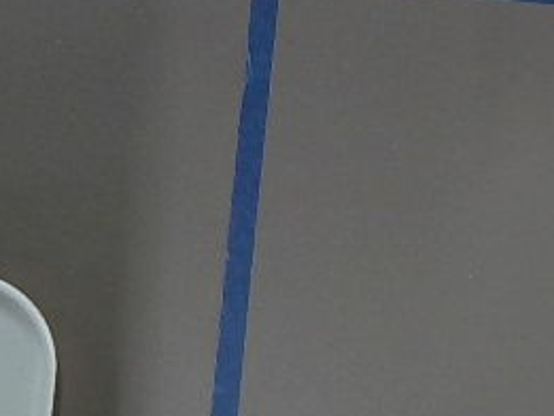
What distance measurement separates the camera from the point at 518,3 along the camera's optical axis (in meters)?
0.36

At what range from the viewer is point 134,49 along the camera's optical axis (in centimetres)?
36.5

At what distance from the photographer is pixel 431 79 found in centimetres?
36.6

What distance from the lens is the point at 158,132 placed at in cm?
36.6

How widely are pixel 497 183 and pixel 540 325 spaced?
0.184 feet

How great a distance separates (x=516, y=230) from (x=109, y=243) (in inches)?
6.03

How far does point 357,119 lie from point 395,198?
3.3 centimetres

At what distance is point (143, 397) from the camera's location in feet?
1.21

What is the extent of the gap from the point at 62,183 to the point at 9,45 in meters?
0.06

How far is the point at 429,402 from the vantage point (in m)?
0.37

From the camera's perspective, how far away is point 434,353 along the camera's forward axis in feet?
1.22

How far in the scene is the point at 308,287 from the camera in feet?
1.21

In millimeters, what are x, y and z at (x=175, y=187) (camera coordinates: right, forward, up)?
(-38, 367, 8)

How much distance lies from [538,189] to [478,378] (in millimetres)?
75

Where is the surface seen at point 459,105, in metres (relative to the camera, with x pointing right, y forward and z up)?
(0.068, 0.367, 0.039)

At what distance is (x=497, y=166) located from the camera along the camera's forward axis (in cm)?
36.8

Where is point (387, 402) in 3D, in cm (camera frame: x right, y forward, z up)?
(4.2, 37.1, -7.3)
